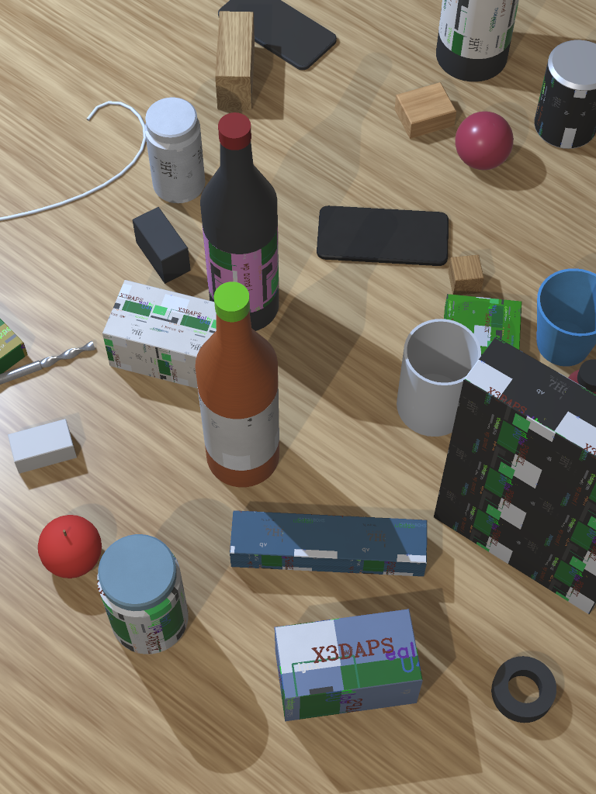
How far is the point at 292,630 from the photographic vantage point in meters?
1.272

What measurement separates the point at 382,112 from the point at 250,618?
651 millimetres

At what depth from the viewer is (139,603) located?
122.4 cm

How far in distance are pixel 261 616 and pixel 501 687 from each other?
0.240 m

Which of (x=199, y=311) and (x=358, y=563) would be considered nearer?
(x=358, y=563)

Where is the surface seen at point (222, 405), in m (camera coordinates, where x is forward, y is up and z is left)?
(1.272, -0.008, 0.069)

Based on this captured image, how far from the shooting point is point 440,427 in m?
1.433

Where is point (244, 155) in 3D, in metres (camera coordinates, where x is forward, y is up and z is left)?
(1.284, 0.223, 0.050)

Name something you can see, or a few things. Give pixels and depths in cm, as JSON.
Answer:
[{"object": "ball", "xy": [484, 140], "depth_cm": 156.4}, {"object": "phone", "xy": [285, 31], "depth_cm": 171.0}]

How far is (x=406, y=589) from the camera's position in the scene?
1369 mm

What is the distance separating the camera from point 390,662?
125.8cm

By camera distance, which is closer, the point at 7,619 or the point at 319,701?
the point at 319,701

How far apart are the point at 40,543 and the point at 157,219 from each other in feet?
1.297

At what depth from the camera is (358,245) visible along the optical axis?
5.108 feet

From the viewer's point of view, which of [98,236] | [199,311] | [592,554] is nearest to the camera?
[592,554]

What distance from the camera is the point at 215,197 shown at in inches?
52.55

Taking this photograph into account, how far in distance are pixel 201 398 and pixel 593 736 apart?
0.484m

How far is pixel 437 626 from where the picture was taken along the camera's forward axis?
1351 mm
